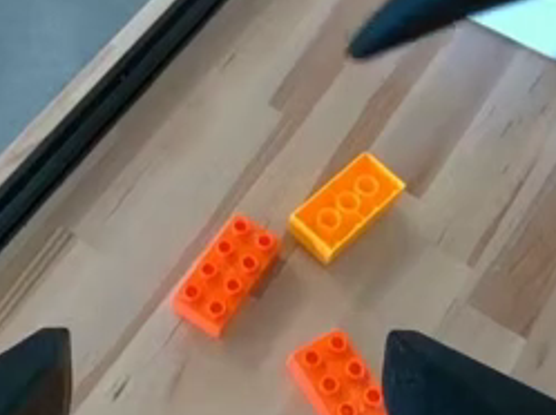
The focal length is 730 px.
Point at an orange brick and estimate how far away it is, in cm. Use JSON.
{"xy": [340, 389], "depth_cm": 37.1}
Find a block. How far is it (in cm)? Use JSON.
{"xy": [360, 190], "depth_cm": 41.7}
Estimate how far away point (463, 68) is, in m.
0.480
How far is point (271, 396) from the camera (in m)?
0.390
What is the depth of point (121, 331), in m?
0.407
